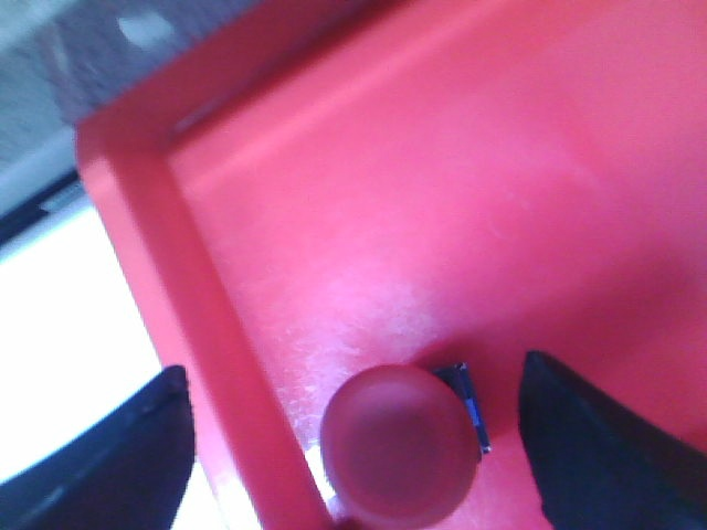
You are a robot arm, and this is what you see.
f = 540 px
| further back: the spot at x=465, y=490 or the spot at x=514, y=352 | The spot at x=514, y=352. |
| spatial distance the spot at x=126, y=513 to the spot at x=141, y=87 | 16.0 centimetres. |
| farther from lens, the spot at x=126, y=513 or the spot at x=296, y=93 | The spot at x=296, y=93. |
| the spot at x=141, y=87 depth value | 20.2 centimetres. |
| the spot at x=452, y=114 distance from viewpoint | 21.6 centimetres. |
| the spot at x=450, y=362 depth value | 20.2 centimetres. |
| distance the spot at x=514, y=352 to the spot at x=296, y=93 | 13.8 centimetres. |
